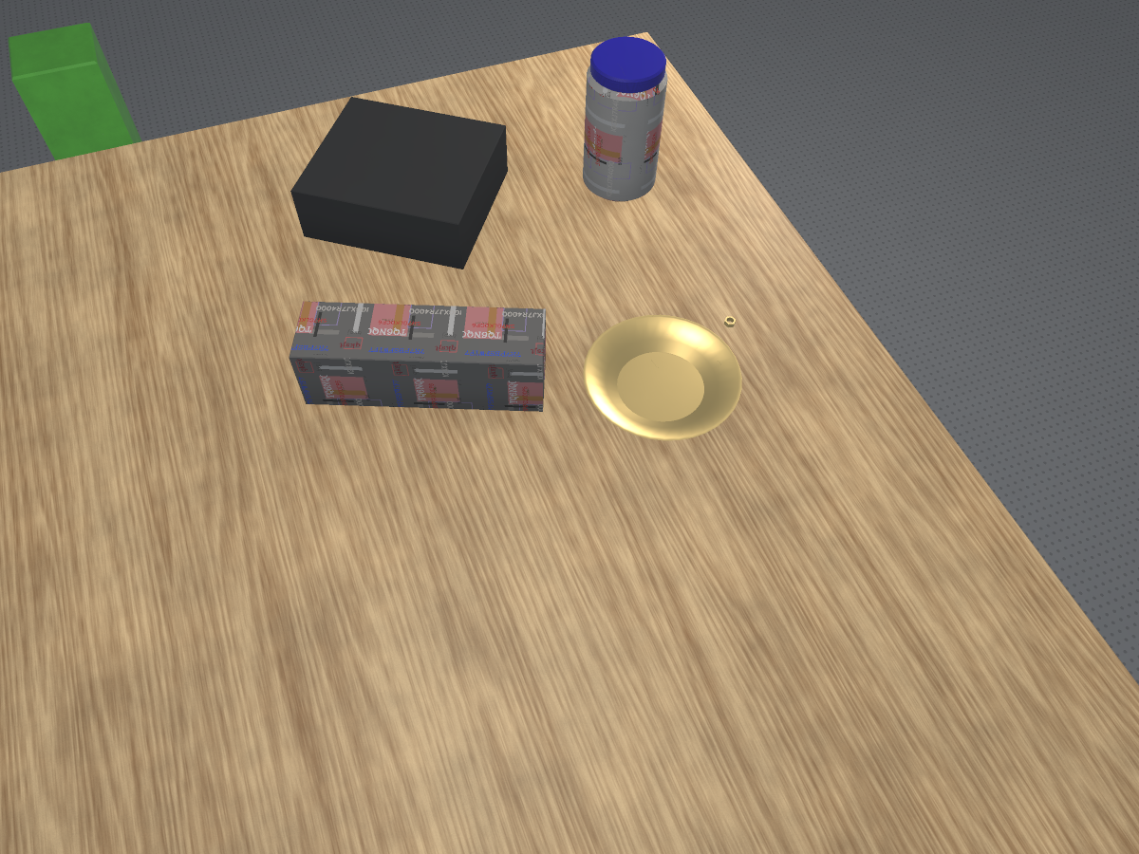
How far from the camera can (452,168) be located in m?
0.925

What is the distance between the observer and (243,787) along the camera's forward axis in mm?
647

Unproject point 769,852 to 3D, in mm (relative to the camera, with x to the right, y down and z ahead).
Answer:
(136, 289, 630)

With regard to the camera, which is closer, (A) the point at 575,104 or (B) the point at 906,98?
(A) the point at 575,104

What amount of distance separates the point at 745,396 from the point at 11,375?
0.669 meters

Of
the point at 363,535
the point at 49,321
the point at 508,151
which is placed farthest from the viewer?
the point at 508,151

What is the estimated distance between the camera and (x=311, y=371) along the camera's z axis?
793 millimetres

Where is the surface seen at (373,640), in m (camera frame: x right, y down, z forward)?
(-0.150, 0.164, 0.709)

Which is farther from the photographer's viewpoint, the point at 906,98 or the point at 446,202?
the point at 906,98

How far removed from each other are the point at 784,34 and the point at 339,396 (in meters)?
2.153

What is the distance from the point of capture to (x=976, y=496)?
793 mm

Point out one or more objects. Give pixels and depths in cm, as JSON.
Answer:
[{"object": "jar", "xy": [624, 118], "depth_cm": 89.8}, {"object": "box", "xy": [402, 182], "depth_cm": 91.2}]

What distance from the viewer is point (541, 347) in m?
0.789

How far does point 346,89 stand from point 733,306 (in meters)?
1.779

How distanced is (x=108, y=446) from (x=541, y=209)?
480 millimetres

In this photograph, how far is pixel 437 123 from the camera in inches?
37.96

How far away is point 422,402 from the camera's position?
0.827 metres

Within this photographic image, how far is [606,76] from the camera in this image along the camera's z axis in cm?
87.3
